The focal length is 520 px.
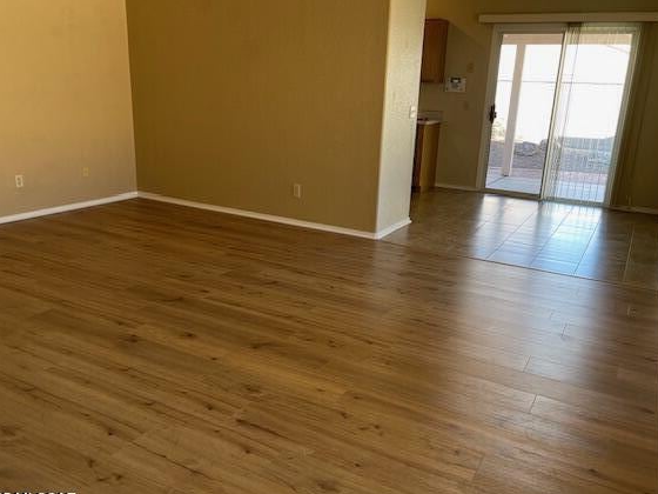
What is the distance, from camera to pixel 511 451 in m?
2.04

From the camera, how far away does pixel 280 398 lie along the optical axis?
2347mm

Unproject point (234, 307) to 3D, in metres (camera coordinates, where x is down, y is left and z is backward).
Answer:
(0.38, 0.59, -3.30)

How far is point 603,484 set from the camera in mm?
1887

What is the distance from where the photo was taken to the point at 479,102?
7353mm

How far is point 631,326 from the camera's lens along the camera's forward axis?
128 inches

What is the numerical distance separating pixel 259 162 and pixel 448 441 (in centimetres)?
391

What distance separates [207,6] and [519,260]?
392 cm

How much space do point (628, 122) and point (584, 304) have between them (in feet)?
13.2

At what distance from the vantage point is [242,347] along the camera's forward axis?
9.15 ft

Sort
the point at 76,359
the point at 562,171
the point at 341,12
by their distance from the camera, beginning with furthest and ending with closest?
the point at 562,171 → the point at 341,12 → the point at 76,359

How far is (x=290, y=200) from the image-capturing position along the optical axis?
5341 mm

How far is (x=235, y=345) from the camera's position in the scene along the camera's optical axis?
9.22ft

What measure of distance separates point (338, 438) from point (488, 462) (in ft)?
1.88

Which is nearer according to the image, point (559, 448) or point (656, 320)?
point (559, 448)

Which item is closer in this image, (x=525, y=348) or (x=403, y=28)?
(x=525, y=348)

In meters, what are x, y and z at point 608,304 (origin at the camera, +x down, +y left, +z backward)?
(0.39, -1.92, -3.59)

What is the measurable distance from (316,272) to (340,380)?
1558mm

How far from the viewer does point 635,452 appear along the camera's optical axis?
206cm

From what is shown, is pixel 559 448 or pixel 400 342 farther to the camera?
pixel 400 342

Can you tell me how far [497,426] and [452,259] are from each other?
2.34m

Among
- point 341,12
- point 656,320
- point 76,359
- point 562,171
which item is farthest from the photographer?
point 562,171

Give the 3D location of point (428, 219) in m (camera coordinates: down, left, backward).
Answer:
(-0.31, -1.10, -5.78)
